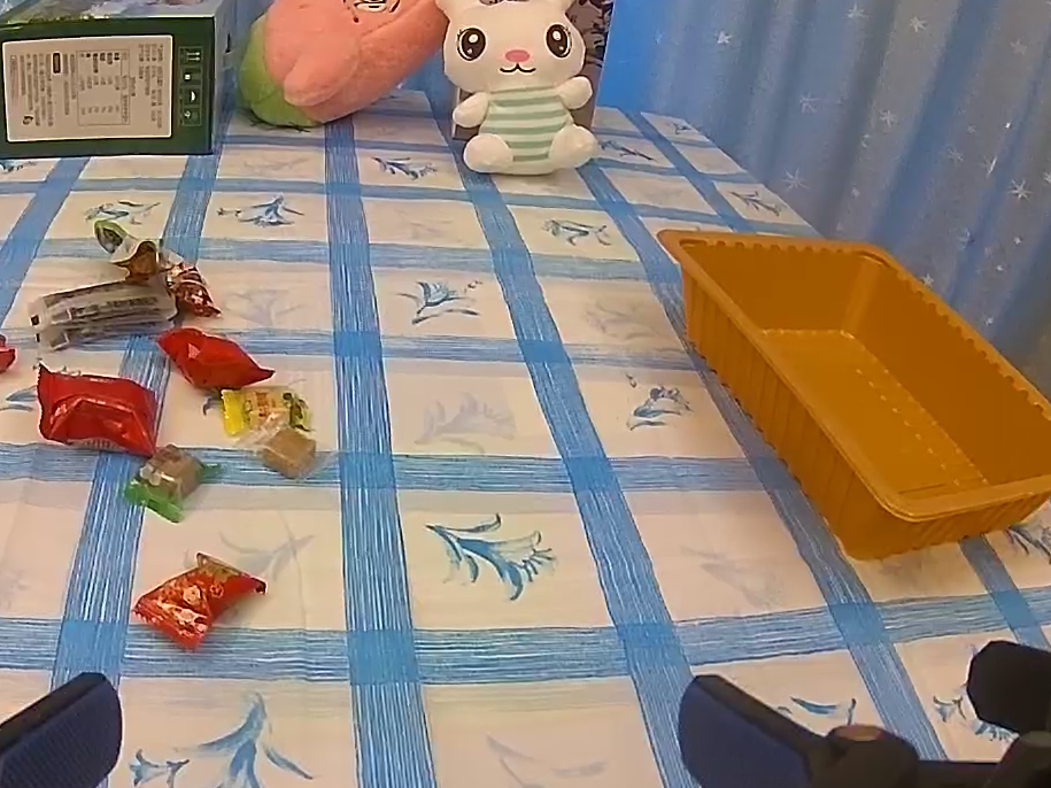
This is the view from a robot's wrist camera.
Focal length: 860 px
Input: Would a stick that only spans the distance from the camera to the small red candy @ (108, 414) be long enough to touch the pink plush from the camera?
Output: no
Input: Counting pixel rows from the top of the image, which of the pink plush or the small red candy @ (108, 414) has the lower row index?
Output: the pink plush
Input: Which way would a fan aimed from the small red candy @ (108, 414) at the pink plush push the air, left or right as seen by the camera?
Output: right
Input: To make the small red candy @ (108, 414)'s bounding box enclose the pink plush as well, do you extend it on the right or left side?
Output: right
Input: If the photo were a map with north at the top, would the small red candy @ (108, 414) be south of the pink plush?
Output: yes
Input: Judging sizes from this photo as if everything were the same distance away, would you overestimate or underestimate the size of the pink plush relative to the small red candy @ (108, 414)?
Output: underestimate
